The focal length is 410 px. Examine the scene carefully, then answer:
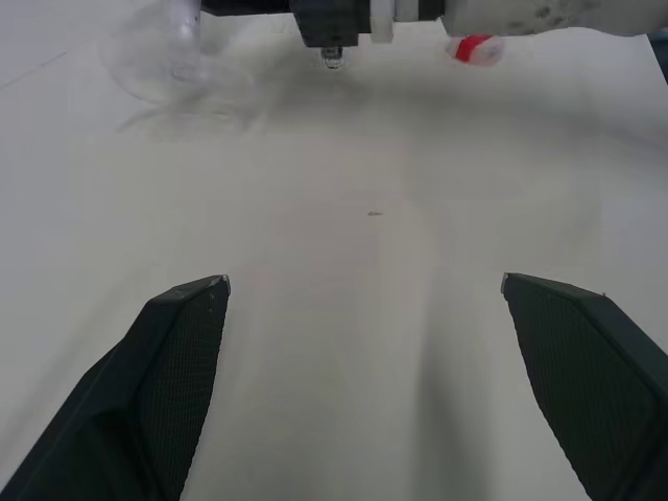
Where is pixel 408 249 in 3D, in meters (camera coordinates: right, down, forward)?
(0.033, -0.001, 0.192)

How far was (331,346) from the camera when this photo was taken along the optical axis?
155mm

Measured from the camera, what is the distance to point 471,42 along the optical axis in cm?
32.5

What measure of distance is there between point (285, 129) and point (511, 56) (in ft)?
0.681

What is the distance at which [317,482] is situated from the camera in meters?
0.121

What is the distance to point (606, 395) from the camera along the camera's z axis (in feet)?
0.217

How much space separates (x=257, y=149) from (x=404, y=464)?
6.86 inches

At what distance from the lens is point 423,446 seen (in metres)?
0.135

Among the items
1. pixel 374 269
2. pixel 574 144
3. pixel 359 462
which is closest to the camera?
pixel 359 462

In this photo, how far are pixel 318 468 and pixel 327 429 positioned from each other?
0.013 m

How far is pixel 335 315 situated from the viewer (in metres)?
0.164

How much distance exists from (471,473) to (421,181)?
0.473 feet

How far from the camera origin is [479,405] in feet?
0.475

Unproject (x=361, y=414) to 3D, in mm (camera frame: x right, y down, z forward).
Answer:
(8, 55, 140)

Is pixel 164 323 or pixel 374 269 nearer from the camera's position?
pixel 164 323

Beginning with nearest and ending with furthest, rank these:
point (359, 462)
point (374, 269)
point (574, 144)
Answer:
point (359, 462), point (374, 269), point (574, 144)

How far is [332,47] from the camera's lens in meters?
0.254

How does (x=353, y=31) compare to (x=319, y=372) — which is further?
(x=353, y=31)

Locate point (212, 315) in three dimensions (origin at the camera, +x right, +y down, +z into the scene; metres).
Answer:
(-0.027, 0.014, 0.088)

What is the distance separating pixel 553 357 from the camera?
0.081 m

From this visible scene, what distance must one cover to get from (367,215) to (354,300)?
52 millimetres

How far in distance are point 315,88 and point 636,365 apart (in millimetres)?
256
